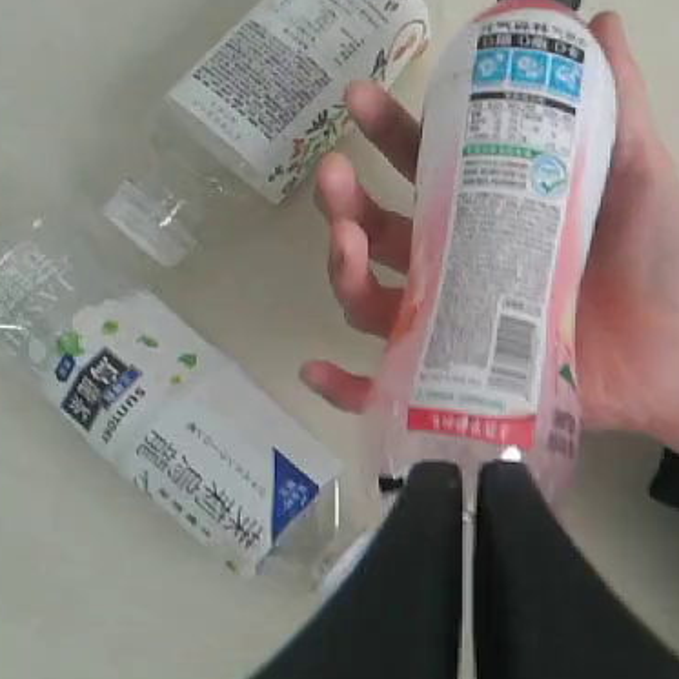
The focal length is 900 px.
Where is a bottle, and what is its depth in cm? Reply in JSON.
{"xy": [477, 375], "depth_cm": 23.9}
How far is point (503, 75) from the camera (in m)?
0.261
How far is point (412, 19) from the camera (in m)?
0.411
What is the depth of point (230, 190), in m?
0.399
